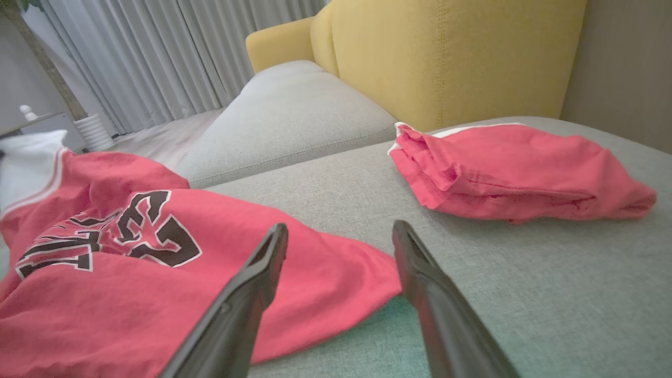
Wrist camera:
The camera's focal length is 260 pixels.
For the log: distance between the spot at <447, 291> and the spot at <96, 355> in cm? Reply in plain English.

That's roughly 20.5 cm.

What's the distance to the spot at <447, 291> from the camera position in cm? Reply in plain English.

About 7.2 cm from the camera.

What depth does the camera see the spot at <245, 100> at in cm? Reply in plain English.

It's roughly 108.3 cm from the lens.

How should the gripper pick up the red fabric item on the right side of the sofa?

Pinch a raised fold and lift gently.

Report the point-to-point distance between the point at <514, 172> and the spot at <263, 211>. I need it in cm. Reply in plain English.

I'd say 18.7 cm.

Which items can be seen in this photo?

Red garments, a sofa, curtains, a plant pot and gripper fingers.

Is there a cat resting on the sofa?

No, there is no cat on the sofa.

